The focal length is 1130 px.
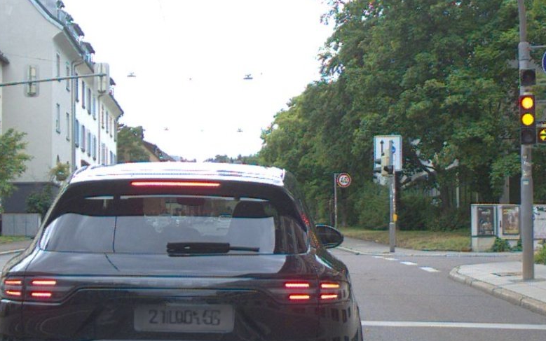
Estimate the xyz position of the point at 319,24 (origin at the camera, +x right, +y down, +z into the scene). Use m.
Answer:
(2.22, -6.67, 54.36)

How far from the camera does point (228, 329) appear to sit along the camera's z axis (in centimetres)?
530

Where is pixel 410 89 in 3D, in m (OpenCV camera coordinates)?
(5.31, -2.99, 43.86)

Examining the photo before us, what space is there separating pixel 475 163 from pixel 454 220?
10487 mm

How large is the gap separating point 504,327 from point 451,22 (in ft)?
103

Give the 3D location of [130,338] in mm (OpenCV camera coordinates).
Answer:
(-662, 742, 5226)

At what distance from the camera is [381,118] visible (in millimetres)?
43985

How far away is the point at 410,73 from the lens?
139 ft

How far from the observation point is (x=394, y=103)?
43021 mm

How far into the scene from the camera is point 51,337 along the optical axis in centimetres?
533

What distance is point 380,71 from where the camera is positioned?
4460 centimetres

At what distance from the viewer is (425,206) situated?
203ft

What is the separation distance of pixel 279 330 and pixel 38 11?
6554 cm

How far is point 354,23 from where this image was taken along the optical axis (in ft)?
155

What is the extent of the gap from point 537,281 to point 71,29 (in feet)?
212

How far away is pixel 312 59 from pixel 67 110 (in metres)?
19.2

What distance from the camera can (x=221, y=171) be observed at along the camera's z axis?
229 inches
